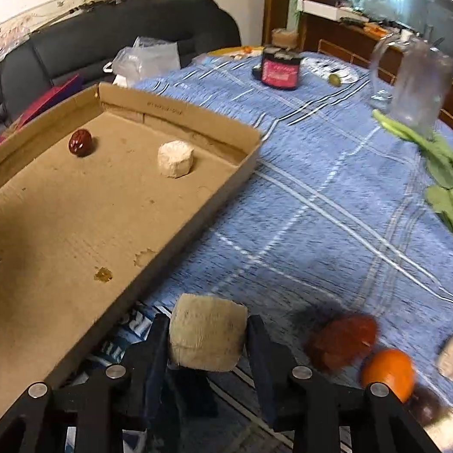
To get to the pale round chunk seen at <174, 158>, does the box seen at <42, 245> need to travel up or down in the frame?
up
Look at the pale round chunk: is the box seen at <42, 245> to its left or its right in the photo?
left
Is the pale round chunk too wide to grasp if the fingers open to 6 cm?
no
